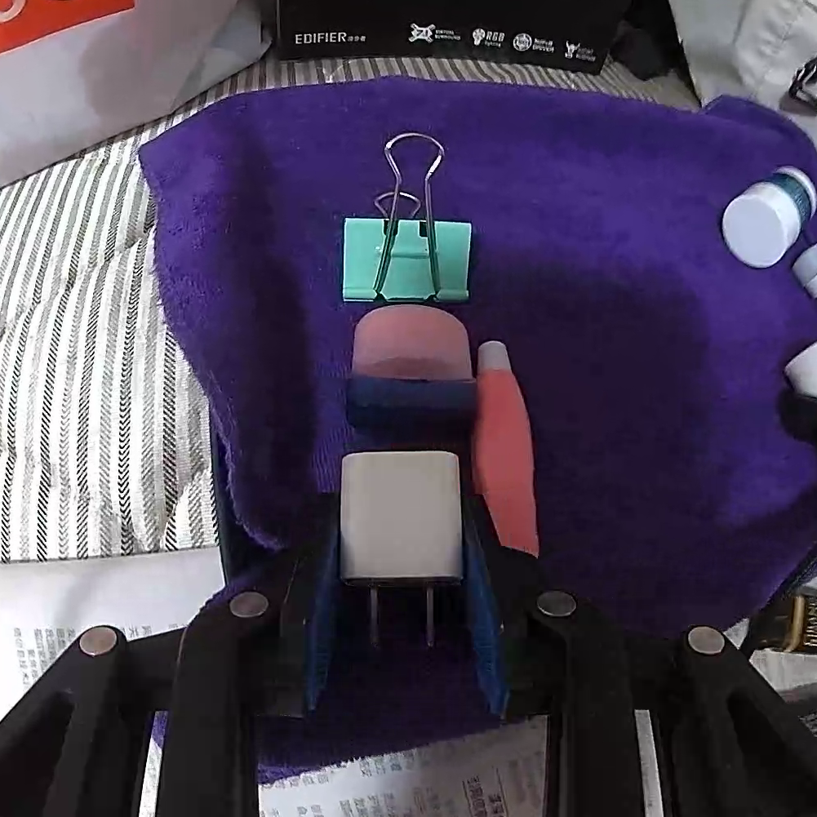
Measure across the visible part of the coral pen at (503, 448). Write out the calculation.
Actual span ≈ 1.6 cm
Edges: (472, 450), (531, 447)
Apparent span = √((531 − 472)² + (450 − 447)²) = 59 px
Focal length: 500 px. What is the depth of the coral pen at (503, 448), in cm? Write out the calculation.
Distance = focal length × actual span ÷ apparent span = 500 × 1.6 ÷ 59 = 13.6 cm
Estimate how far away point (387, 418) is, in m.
0.132
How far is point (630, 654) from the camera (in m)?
0.066
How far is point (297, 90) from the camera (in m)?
0.166
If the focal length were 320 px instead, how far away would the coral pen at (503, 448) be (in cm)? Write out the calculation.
Distance = focal length × actual span ÷ apparent span = 320 × 1.6 ÷ 59 = 8.7 cm
